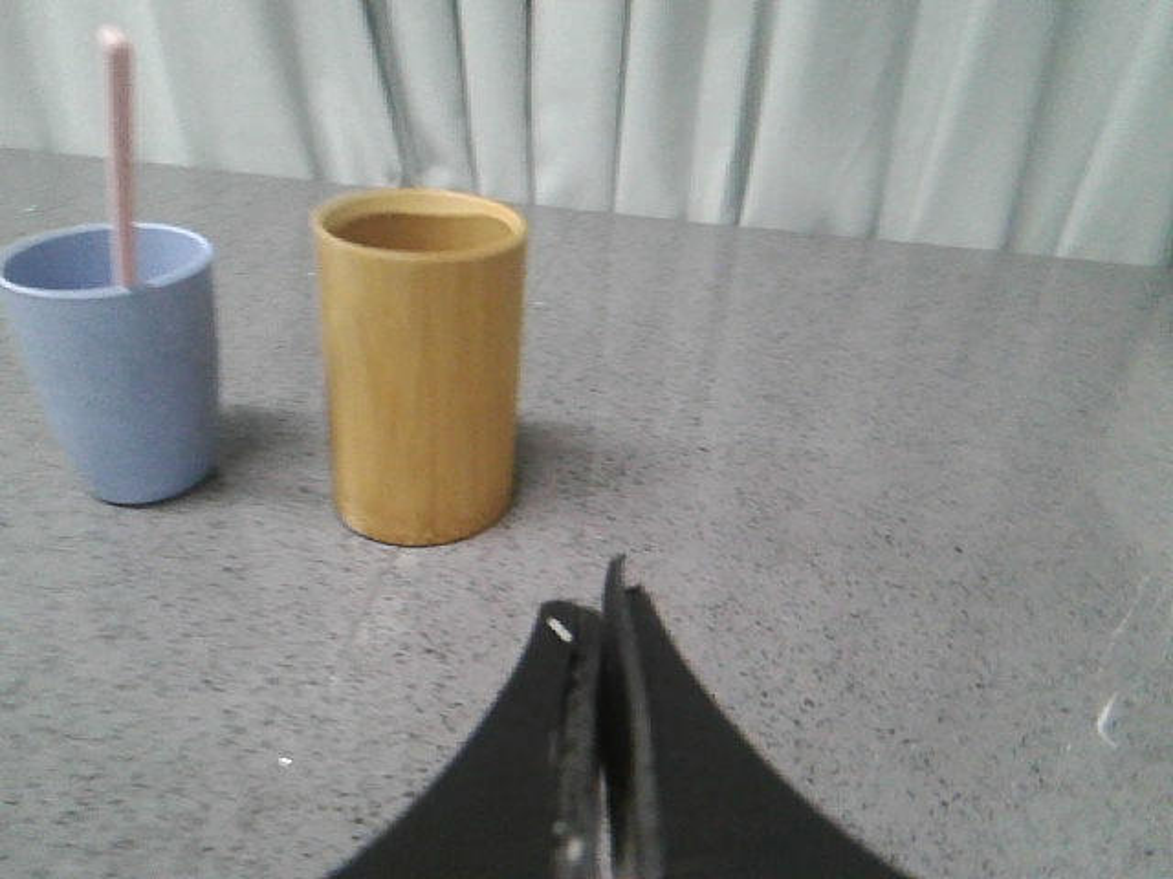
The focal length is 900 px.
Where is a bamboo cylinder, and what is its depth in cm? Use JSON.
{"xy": [424, 367], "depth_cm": 33.7}
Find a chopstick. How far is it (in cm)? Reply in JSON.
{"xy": [120, 151], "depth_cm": 28.9}
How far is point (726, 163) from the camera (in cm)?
73.7
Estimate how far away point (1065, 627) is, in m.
0.361
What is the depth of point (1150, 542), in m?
0.410
